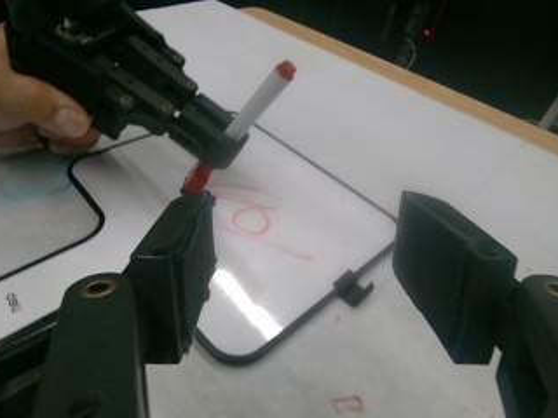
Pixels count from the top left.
camera range to pixel <452, 91>: 0.506 m.
pixel <194, 288> depth estimate: 0.082 m.
pixel <77, 33> observed depth: 0.190 m.
